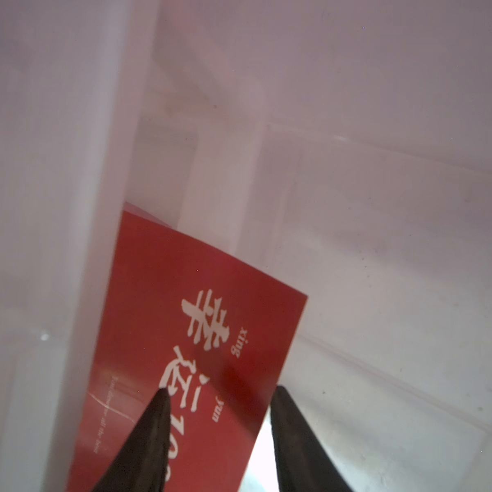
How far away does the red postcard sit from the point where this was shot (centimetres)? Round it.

approx. 11 cm

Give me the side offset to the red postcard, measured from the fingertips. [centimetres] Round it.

1 cm left

